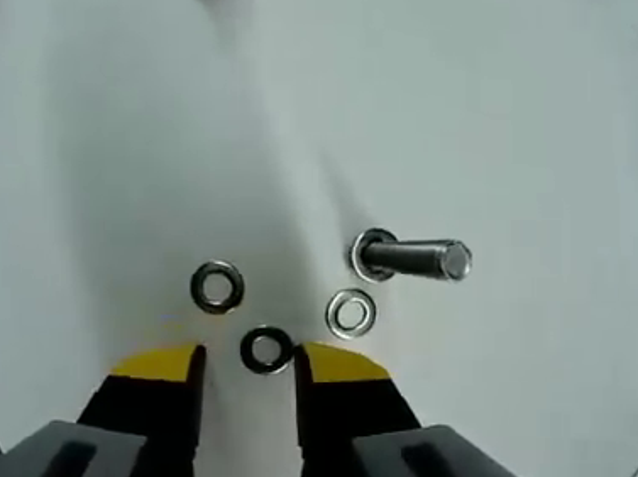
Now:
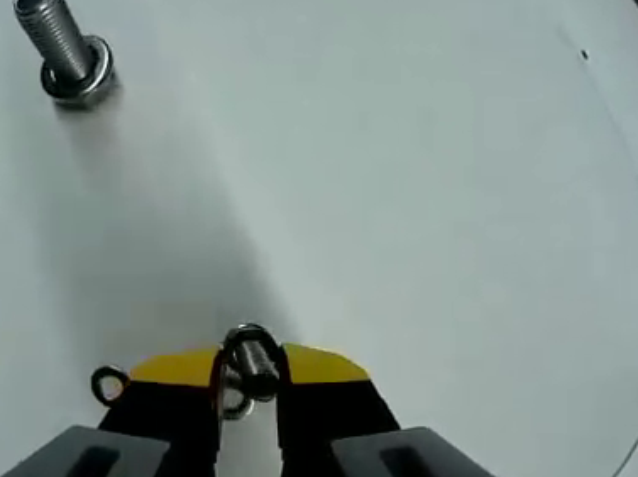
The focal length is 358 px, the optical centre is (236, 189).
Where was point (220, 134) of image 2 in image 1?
[363, 37]
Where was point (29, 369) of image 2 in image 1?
[109, 267]
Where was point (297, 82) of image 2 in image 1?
[430, 9]
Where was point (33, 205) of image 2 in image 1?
[147, 77]
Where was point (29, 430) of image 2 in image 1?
[90, 346]
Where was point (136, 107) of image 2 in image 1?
out of view
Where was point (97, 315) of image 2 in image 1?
[213, 204]
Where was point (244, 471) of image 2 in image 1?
hidden
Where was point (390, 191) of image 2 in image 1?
[509, 128]
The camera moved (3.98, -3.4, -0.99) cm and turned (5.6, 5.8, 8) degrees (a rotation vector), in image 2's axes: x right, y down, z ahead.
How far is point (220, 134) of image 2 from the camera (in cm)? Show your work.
Match in image 1: (363, 37)
Lens distortion: too large to triangulate
Estimated depth ≈ 16.1 cm
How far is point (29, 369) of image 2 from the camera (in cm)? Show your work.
Match in image 1: (109, 267)
Lens distortion: too large to triangulate
Estimated depth ≈ 12.9 cm
